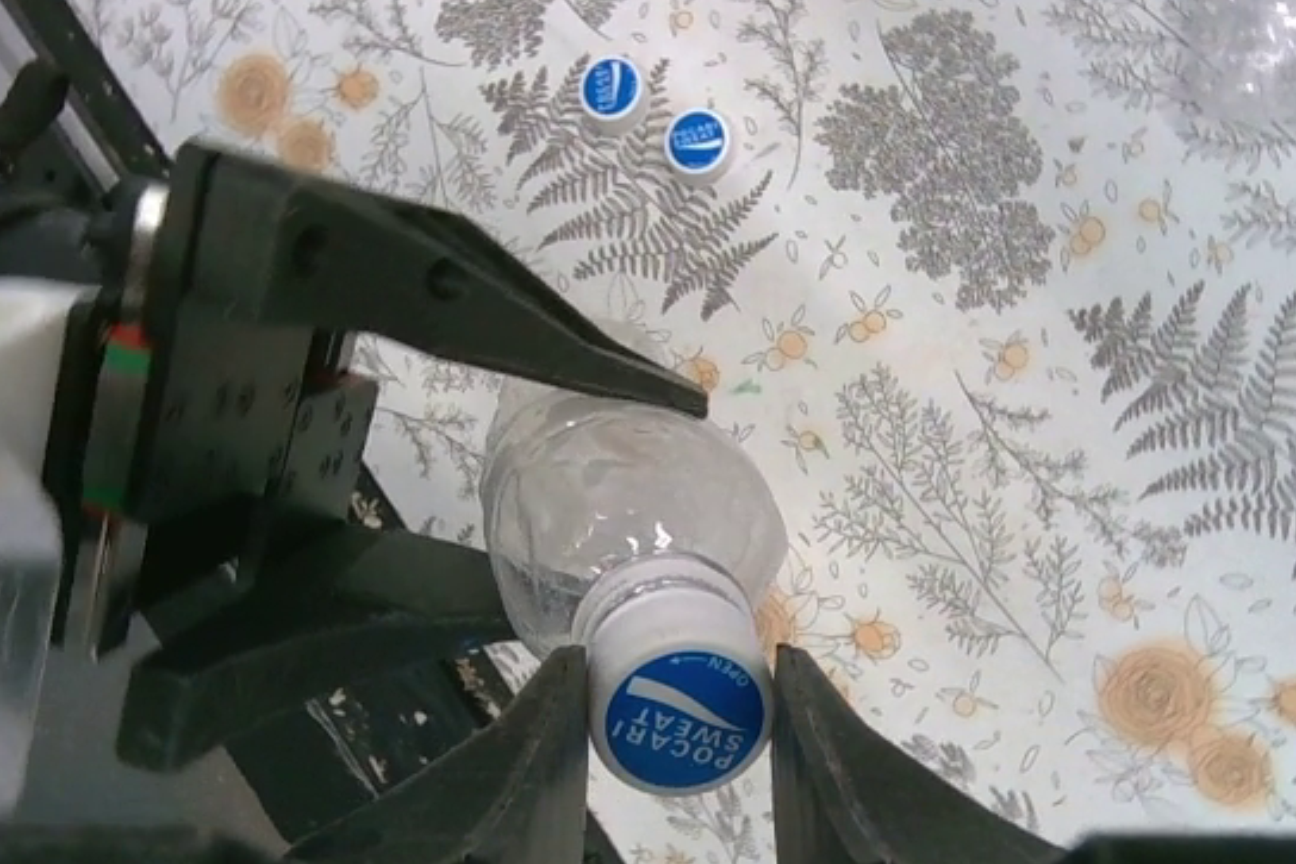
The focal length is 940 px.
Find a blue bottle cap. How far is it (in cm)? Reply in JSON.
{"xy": [611, 89], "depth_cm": 40.9}
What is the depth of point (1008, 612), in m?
0.397
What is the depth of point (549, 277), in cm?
43.1
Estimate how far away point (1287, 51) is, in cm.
37.1
